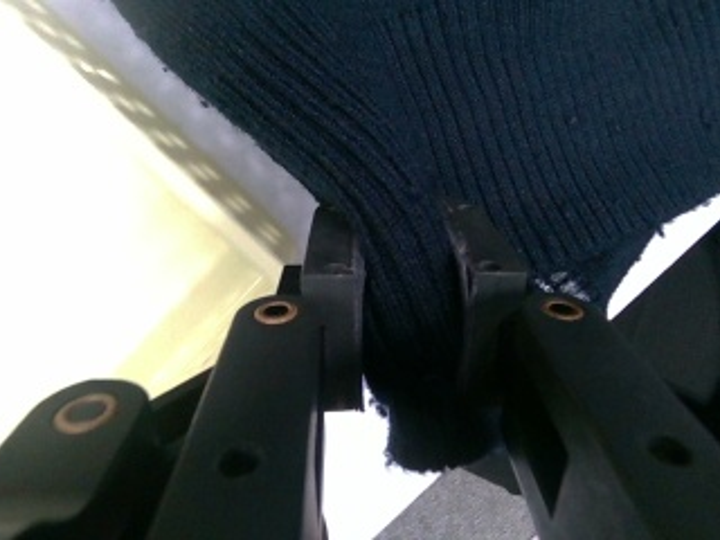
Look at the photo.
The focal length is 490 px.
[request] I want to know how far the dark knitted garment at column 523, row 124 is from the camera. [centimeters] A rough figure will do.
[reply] Approx. 14 centimeters.
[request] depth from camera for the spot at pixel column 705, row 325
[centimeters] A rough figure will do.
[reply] Approx. 33 centimeters.
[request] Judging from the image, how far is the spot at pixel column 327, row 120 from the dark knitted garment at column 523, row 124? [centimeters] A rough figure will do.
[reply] Approx. 6 centimeters.
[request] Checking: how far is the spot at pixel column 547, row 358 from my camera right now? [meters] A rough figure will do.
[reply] Approx. 0.07 meters.
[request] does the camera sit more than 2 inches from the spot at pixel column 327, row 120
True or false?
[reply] True.
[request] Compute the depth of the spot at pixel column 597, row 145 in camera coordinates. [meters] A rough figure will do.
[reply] Approx. 0.15 meters.
